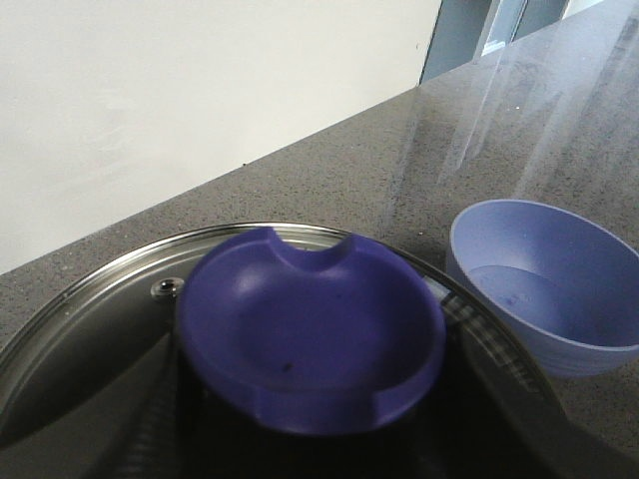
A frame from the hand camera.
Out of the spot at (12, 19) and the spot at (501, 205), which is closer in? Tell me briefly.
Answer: The spot at (12, 19) is the nearer one.
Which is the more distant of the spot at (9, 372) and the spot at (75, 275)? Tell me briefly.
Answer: The spot at (75, 275) is further away.
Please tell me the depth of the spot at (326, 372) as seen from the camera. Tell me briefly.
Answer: Close to 0.108 meters.
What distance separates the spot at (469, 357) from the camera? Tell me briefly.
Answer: The camera is 0.096 meters from the spot at (469, 357).
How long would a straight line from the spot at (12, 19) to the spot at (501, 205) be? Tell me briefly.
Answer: Straight line: 0.350 meters.
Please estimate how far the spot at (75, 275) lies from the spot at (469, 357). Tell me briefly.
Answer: I'd say 0.337 meters.
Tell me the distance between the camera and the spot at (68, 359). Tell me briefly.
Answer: Approximately 0.153 meters.
